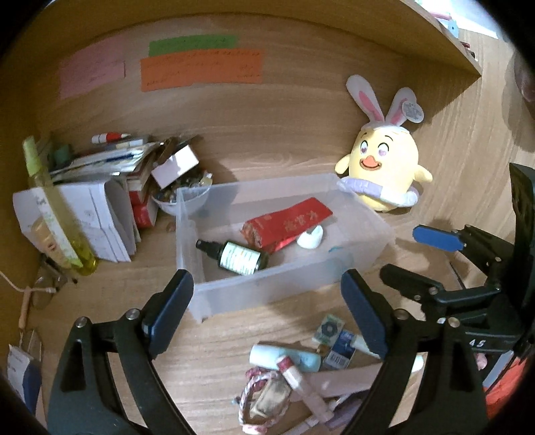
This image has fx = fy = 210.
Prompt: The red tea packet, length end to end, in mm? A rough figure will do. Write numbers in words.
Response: one hundred thirty-three millimetres

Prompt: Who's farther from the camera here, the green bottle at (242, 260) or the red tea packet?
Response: the red tea packet

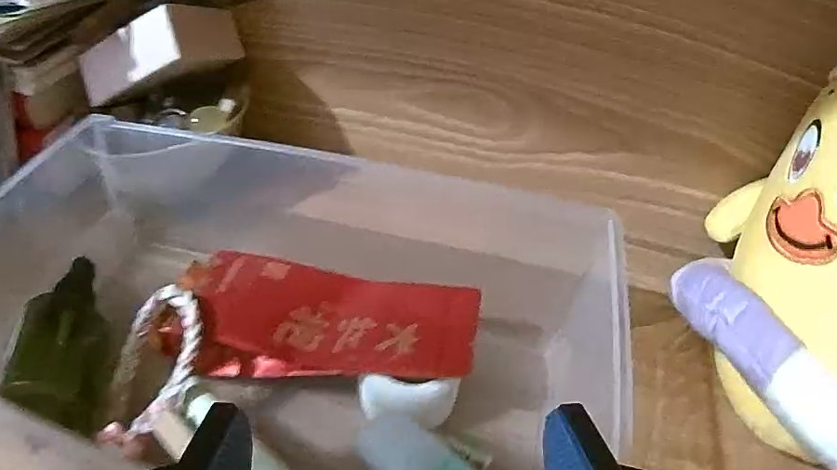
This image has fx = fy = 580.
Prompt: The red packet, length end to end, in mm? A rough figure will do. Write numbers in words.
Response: one hundred eleven millimetres

